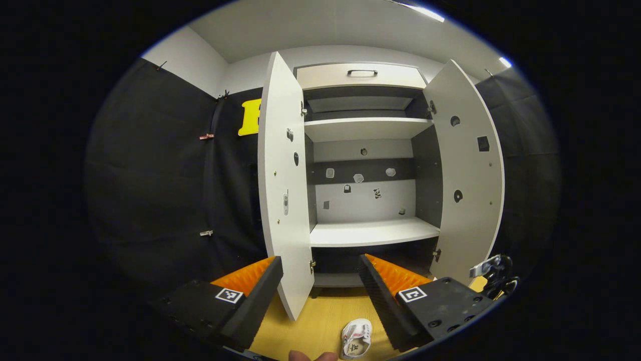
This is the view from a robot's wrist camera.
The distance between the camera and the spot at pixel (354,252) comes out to 71.1 cm.
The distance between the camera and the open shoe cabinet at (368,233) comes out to 55.0 cm.
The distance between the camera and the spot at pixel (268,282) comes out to 10.1 cm.
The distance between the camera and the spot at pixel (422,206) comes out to 60.2 cm.
